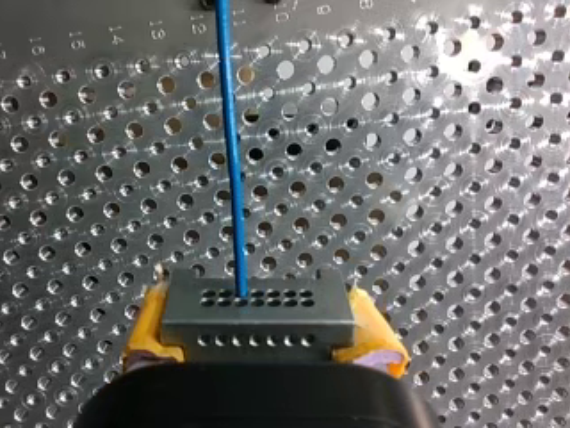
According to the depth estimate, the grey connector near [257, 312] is 0.115 m from the camera.
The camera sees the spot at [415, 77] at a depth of 0.270 m.
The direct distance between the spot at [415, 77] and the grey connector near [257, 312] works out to 0.192 m.
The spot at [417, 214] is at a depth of 0.292 m.
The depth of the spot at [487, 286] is 0.303 m.
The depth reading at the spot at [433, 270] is 0.299 m.
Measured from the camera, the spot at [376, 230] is 0.291 m away.
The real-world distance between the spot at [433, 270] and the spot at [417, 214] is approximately 0.033 m.
